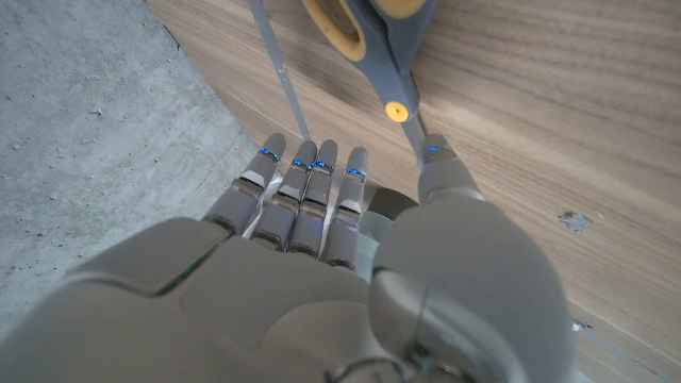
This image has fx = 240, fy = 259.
Is the point at (548, 50) nearer to the point the photo was taken from than the scissors at (372, 48)?
Yep.
Report the depth value at the point at (576, 115). Give it in inches. Roughly is fine.
About 4 inches.
distance camera the point at (414, 110)
Give it in inches. Roughly is fine.
About 6 inches.
How far is the point at (239, 130) from me, looking through this camera? Give it in inches. Roughly is fine.
About 22 inches.
What's the distance from my viewpoint to the point at (451, 125)? Give it in inches. Roughly is fine.
About 6 inches.
How far away does the point at (96, 33) sit from the point where this was shot? Give it in inches. Roughly is fine.
About 11 inches.
distance from the point at (572, 263) to the scissors at (372, 48)? Give it in inches. Roughly is fine.
About 9 inches.
Is the point at (572, 263) in excess of 15 inches from the lens?
Nope.
